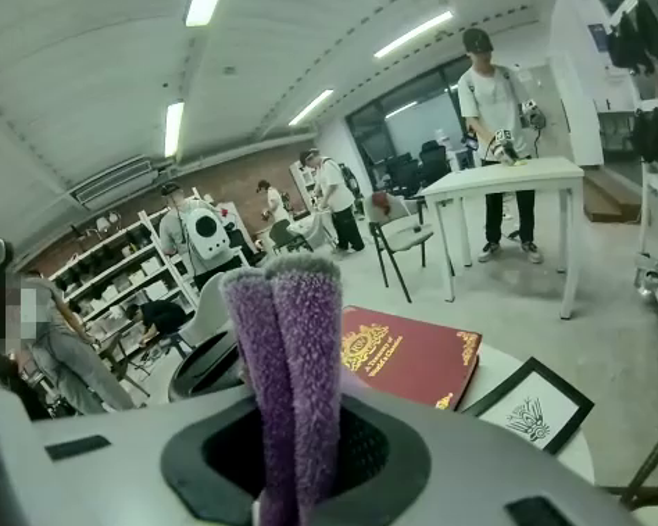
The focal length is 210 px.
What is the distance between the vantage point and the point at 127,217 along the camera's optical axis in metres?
2.820

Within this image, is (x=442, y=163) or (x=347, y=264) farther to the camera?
(x=442, y=163)

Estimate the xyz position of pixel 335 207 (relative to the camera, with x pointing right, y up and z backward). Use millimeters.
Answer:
(87, 722, -2702)

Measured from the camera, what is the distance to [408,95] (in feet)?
12.100

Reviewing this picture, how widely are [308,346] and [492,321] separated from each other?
1.421m

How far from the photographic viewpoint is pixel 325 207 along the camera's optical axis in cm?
273.7

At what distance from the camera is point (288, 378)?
0.065m

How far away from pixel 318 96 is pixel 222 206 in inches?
105.31

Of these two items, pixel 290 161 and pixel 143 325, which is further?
pixel 290 161

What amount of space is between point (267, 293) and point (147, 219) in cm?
394.0

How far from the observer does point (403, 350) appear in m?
0.291

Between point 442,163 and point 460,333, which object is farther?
point 442,163

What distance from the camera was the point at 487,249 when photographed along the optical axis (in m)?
1.601

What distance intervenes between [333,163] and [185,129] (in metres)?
2.519

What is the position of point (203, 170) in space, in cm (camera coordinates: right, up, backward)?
(-255.7, 199.7, -374.6)

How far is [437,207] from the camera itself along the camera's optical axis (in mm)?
1149

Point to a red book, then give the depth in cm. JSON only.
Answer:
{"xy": [404, 347], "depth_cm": 29.6}

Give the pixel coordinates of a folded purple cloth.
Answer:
(292, 362)

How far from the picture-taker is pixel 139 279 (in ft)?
8.459
